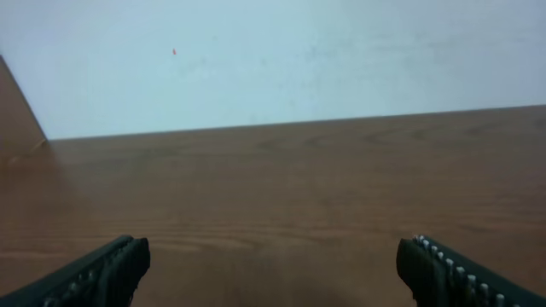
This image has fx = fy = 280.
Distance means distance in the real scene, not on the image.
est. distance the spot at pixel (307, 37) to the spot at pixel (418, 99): 28 cm
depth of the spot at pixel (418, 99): 60 cm
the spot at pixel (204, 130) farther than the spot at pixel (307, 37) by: 8 cm
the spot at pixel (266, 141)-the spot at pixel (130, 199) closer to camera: the spot at pixel (130, 199)
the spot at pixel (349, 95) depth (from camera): 60 cm
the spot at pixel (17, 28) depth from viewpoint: 53 cm
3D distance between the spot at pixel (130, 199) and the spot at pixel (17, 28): 44 cm
